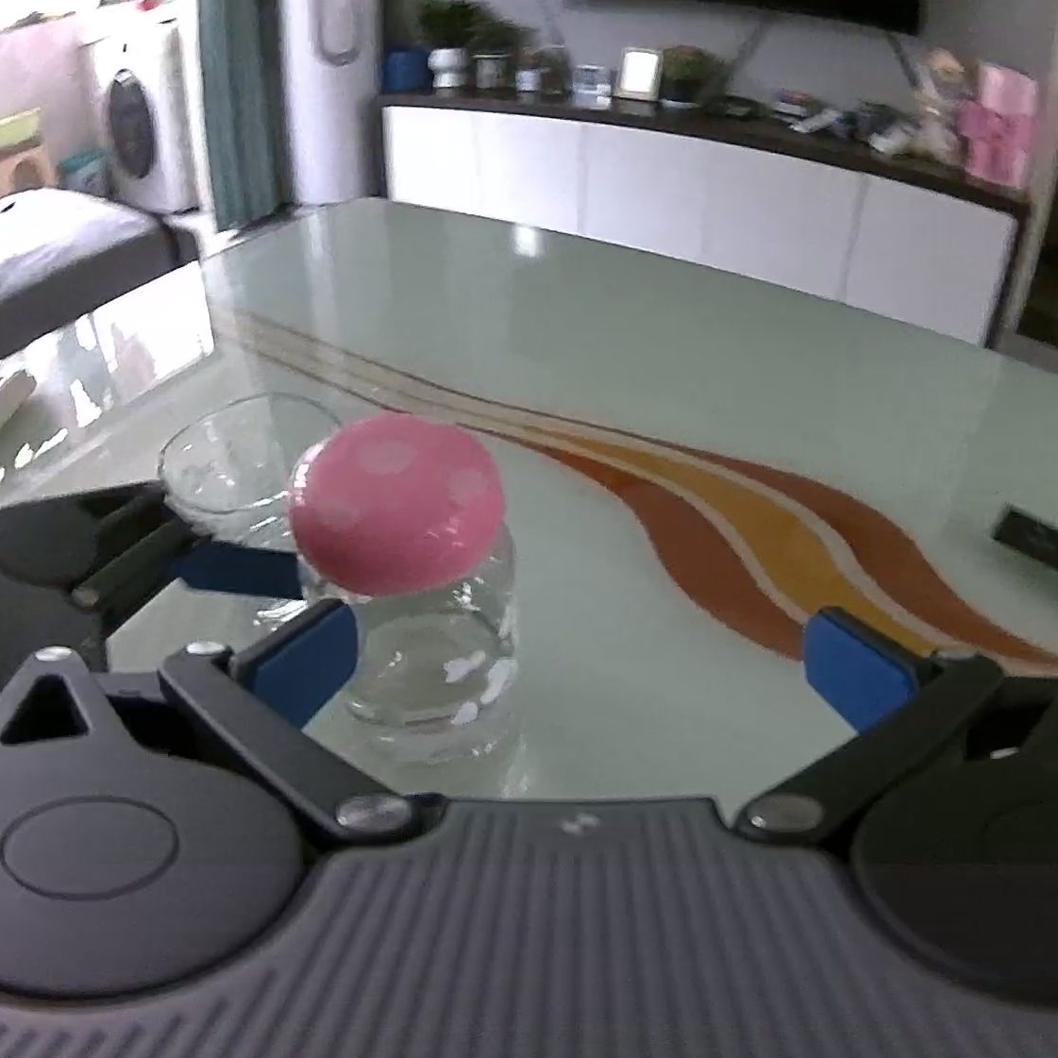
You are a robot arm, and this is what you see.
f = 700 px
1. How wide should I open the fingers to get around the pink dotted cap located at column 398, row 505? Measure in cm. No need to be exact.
About 5 centimetres.
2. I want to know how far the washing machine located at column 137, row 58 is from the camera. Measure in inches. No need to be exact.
About 100 inches.
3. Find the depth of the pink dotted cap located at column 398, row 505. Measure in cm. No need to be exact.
About 16 centimetres.
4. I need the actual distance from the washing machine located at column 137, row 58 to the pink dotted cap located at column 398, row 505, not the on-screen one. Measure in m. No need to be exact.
About 3.78 metres.
